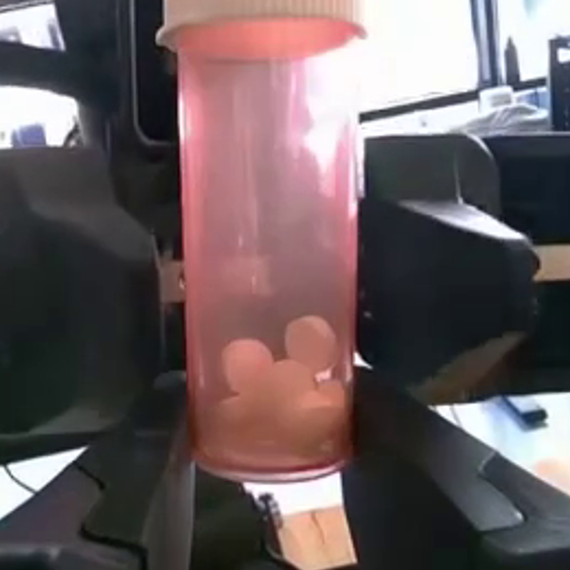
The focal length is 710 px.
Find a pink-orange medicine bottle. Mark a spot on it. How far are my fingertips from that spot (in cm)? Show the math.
Where the fingertips would meet: at (270, 397), depth ≈ 10.9 cm
Pink-orange medicine bottle: at (261, 23), depth ≈ 8.9 cm
Ahead = object depth - fingertip depth = 8.9 - 10.9 = -2.0 cm
Right of the fingertips ≈ -0.3 cm
Down from the fingertips ≈ -5.0 cm
Straight-line distance = √(ahead² + right² + down²) = √((-2.0)² + (-0.3)² + (-5.0)²) = 5.4 cm
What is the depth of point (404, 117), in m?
3.52
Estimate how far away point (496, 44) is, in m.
3.42
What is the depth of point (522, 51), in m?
3.41
